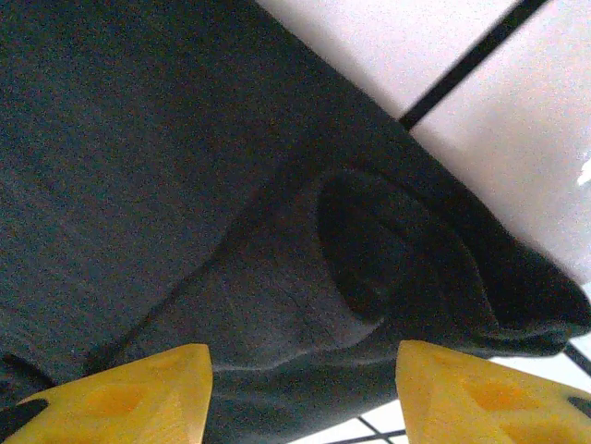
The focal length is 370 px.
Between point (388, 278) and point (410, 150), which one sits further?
point (388, 278)

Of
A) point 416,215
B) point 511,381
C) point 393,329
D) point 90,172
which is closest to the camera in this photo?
point 511,381

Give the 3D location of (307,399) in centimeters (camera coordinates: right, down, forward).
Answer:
(0.5, 7.9, 16.7)

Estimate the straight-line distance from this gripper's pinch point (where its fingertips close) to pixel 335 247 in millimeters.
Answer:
32

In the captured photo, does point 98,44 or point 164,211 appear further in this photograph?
point 164,211

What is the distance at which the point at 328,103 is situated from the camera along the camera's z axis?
8.6 centimetres

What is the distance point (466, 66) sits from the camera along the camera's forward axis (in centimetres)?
7.2

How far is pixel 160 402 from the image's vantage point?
63mm

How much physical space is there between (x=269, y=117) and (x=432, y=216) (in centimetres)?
4.8

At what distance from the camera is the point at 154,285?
166 millimetres

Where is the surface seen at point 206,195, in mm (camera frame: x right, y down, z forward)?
(-29, -10, 119)

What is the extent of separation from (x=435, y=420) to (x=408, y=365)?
15 mm

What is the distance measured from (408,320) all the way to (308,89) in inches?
2.84

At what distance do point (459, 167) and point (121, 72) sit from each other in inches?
3.78

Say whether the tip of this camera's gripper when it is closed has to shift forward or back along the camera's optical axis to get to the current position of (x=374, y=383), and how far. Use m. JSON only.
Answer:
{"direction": "forward", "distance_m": 0.049}

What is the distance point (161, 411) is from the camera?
2.47 inches

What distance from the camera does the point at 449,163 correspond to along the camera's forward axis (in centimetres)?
8.5

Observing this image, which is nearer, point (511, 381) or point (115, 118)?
point (511, 381)

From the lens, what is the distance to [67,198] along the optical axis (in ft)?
0.504

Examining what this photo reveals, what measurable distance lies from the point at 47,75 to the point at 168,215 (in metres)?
0.059

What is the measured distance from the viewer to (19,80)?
4.89 inches

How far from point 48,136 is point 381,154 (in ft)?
0.407

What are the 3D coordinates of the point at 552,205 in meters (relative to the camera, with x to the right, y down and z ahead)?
(0.058, -0.004, 0.081)

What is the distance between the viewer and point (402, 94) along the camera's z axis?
0.080 meters

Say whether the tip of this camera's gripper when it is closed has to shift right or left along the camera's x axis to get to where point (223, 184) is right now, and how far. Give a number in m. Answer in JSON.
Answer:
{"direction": "left", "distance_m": 0.024}

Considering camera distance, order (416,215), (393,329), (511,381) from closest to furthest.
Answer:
(511,381) → (416,215) → (393,329)

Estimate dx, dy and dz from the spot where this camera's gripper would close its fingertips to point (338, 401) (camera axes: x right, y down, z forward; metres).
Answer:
(0.017, 0.042, 0.066)
